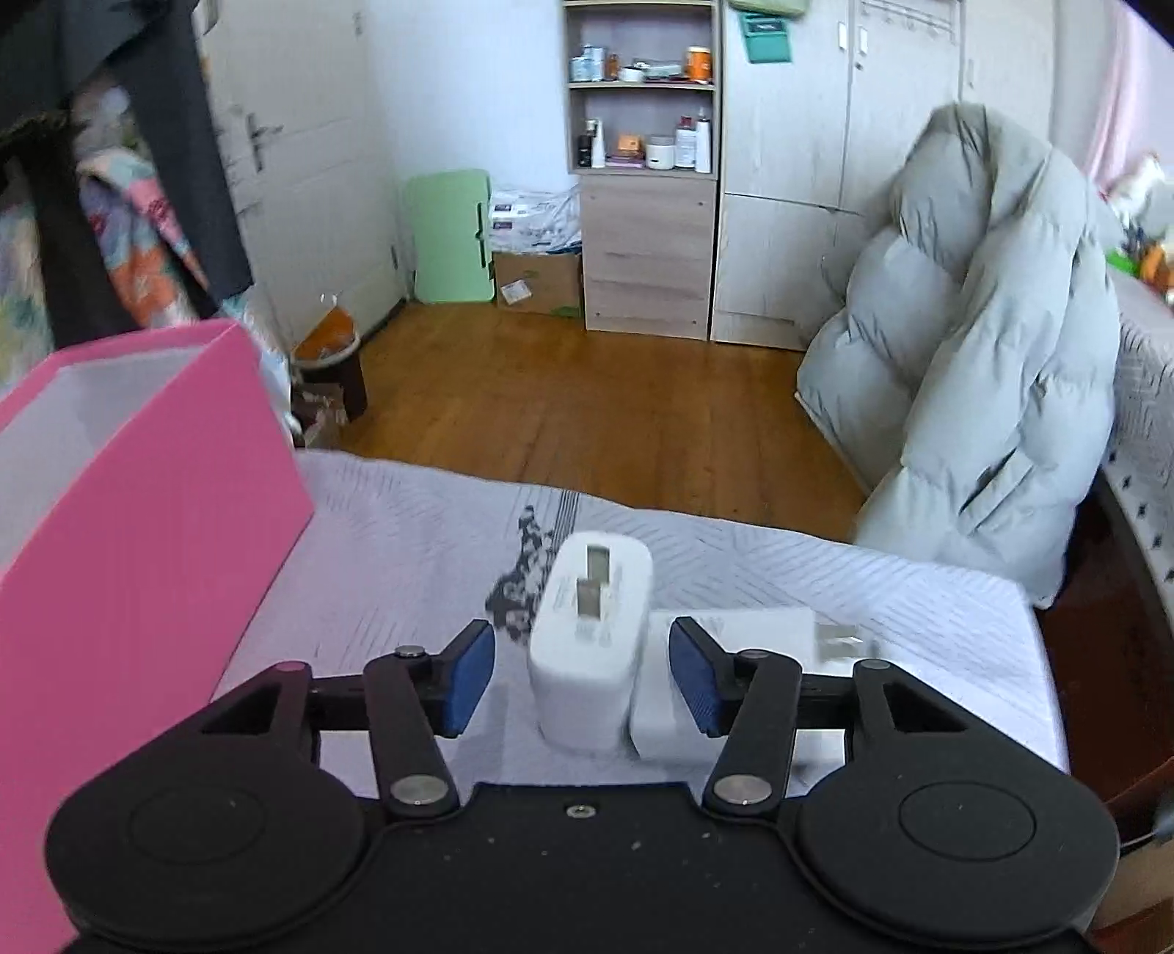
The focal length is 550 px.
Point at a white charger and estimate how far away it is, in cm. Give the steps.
Location: (593, 610)
Endpoints: (531, 629), (641, 651)
Apparent size = √((641 - 531)² + (651 - 629)²) = 112 px
Physical size ≈ 3.0 cm
Distance = focal length × physical size / apparent size = 550 × 3.0 / 112 = 14.7 cm
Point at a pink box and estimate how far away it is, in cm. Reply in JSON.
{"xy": [156, 505], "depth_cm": 15.2}
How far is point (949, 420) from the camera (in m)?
0.500
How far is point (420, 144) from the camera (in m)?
1.842
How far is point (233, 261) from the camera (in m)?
0.698
